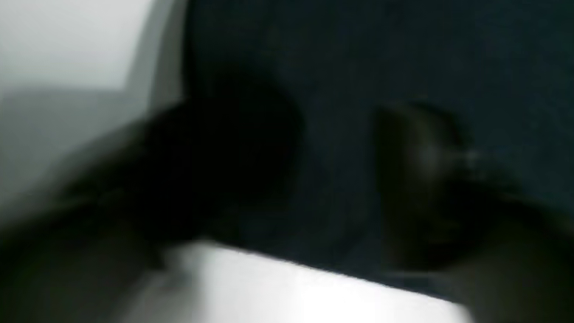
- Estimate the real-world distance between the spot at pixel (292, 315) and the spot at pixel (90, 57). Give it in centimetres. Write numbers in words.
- Nine centimetres
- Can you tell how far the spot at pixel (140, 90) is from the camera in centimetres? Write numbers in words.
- Eleven centimetres
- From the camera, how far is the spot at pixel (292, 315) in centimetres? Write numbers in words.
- Twelve centimetres
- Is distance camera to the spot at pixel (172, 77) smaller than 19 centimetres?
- Yes
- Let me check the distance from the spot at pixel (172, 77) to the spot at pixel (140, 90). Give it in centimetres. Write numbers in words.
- One centimetre
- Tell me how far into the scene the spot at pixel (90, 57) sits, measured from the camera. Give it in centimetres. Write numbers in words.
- Eleven centimetres
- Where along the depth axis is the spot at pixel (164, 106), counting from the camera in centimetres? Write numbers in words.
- Eleven centimetres
